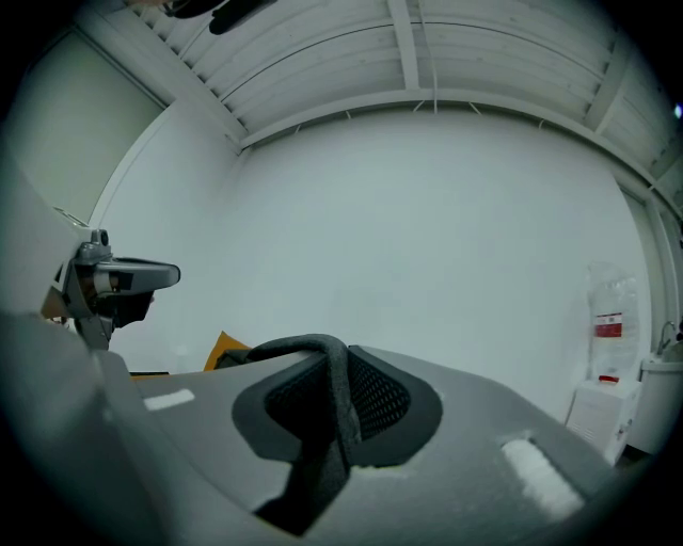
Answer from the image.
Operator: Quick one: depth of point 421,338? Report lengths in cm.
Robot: Estimated at 55.7 cm.
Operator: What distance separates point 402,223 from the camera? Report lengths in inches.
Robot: It's 28.1 in away.
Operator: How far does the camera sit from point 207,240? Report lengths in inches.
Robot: The depth is 49.3 in.
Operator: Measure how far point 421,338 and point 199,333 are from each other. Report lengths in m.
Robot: It comes to 1.498 m.
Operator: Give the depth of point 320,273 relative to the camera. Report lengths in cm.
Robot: Close to 77.6 cm.
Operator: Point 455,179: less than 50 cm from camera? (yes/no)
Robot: No.
